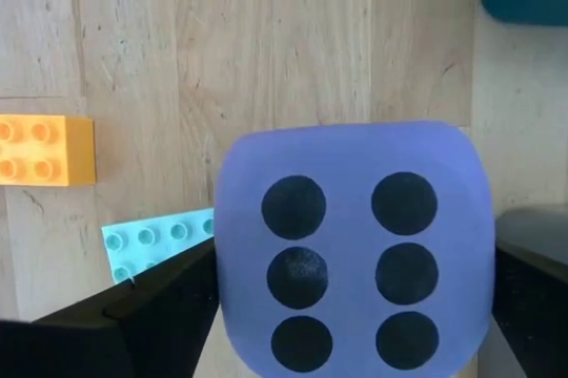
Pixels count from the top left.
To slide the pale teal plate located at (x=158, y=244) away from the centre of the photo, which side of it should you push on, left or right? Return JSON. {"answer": "right"}
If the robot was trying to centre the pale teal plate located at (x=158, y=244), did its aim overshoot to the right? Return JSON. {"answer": "yes"}
